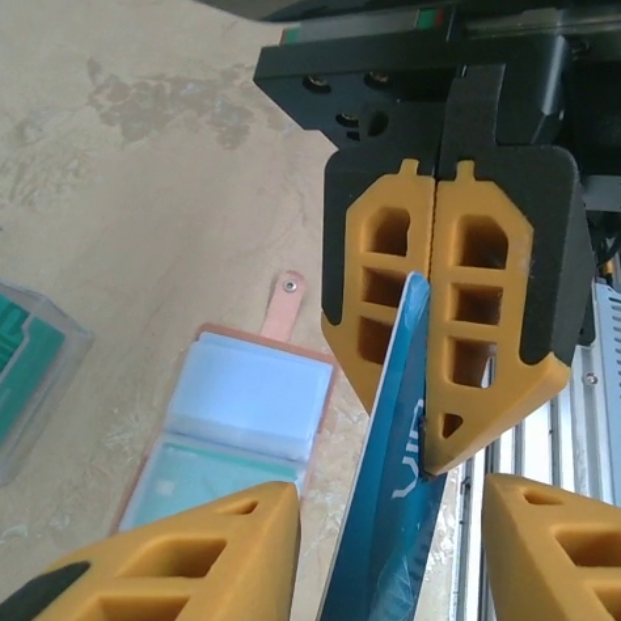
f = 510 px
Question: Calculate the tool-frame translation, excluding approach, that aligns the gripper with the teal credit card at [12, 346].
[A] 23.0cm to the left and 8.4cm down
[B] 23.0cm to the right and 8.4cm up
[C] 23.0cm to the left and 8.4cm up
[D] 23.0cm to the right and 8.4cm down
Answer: [A] 23.0cm to the left and 8.4cm down

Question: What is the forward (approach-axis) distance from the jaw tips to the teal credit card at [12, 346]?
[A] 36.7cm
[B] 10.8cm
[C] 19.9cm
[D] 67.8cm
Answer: [C] 19.9cm

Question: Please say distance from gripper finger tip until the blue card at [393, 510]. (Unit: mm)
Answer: 8mm

